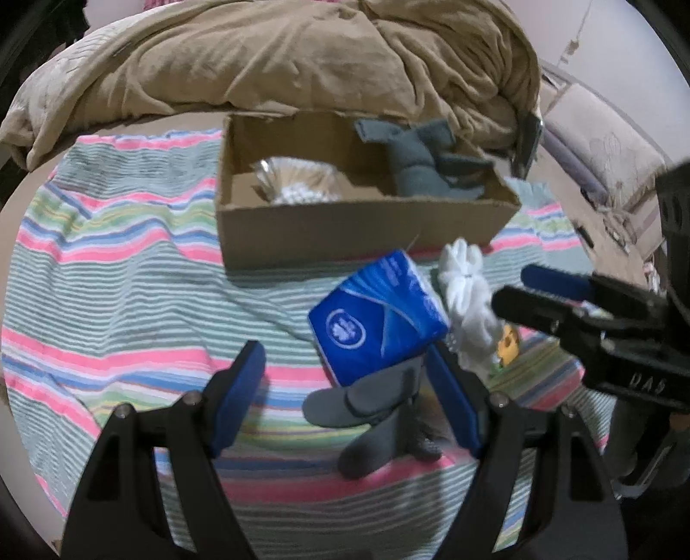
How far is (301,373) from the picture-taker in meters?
0.157

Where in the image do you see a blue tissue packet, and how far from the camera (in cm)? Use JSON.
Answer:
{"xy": [375, 319], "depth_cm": 14.6}

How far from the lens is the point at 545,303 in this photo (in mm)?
98

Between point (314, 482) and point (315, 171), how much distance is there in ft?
0.706

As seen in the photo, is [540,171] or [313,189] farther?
[540,171]

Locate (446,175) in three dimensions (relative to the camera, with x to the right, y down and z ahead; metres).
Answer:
(0.102, -0.102, 0.235)

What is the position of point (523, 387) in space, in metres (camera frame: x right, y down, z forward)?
(0.151, 0.091, 0.169)

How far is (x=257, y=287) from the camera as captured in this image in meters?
0.173

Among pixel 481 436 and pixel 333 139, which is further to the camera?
pixel 333 139

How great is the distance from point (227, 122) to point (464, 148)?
0.248 m

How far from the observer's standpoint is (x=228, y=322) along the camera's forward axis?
153 millimetres

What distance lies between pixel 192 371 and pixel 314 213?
0.370 ft

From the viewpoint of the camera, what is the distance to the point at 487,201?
177 millimetres

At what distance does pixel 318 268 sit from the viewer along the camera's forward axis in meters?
0.193

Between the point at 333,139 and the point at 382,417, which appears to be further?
the point at 333,139

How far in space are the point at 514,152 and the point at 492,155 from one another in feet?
0.435

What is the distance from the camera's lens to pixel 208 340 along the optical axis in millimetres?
142

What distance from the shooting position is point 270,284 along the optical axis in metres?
0.177
